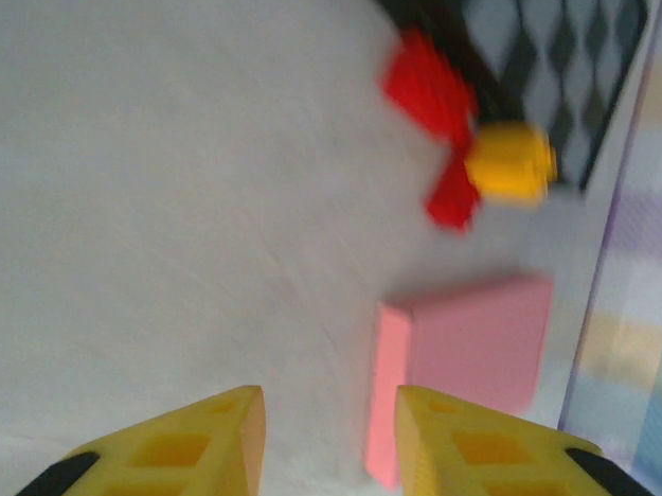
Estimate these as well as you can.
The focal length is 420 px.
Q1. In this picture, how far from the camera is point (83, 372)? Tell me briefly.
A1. Depth: 0.169 m.

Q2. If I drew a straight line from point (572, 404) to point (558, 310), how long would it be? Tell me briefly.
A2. Roughly 0.232 m in a straight line.

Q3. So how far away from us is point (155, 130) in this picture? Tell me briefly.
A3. Looks like 0.169 m.

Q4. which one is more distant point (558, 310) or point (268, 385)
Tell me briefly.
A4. Probably point (558, 310).

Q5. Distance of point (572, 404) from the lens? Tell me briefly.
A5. Estimated at 0.616 m.

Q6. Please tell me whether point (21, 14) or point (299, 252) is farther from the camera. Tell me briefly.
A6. My answer is point (299, 252).

